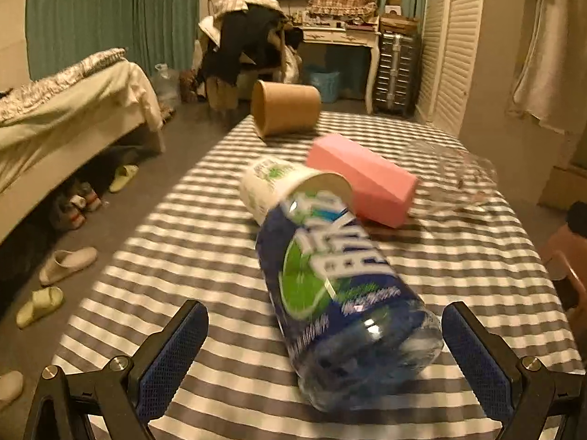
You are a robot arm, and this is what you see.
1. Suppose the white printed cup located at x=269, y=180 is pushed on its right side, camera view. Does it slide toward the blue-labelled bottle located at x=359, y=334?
No
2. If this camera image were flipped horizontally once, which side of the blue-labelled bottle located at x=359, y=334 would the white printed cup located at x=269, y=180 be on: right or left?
Right
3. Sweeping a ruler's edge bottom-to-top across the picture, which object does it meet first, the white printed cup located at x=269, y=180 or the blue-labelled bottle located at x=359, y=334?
The blue-labelled bottle
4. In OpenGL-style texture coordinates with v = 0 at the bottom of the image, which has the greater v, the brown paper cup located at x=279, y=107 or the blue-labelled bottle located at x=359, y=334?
The brown paper cup
